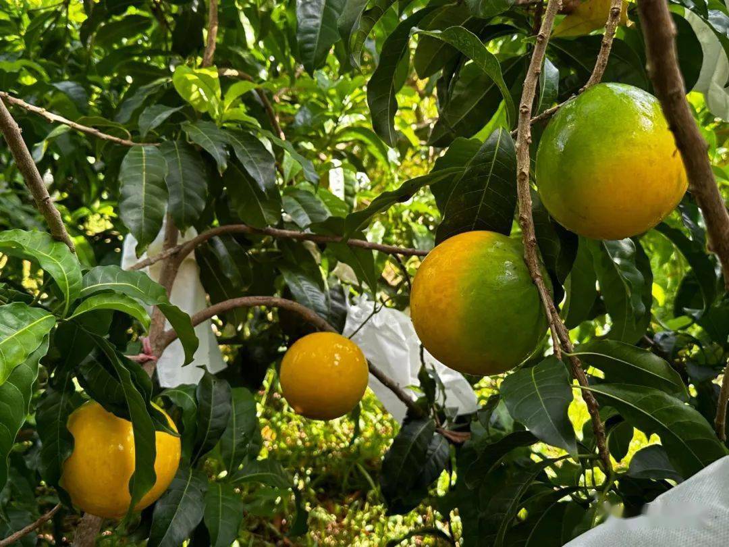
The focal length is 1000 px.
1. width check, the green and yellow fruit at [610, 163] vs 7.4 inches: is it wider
no
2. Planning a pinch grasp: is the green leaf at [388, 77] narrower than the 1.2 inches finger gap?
no
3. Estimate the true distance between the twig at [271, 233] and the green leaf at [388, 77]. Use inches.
10.1
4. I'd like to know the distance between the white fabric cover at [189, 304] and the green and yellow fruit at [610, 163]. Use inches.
21.9
